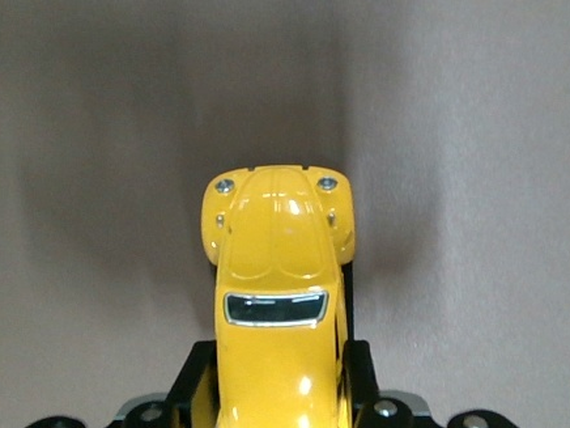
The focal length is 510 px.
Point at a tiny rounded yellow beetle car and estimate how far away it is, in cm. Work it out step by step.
Pixel: (279, 233)
Endpoints: (215, 322), (347, 322)
Apparent span = 347 − 215 = 132 px
Real span ≈ 3.8 cm
Depth = focal length × real span / apparent span = 510 × 3.8 / 132 = 14.7 cm
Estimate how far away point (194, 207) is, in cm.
16.8
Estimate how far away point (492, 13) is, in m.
0.155
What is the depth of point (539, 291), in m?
0.169
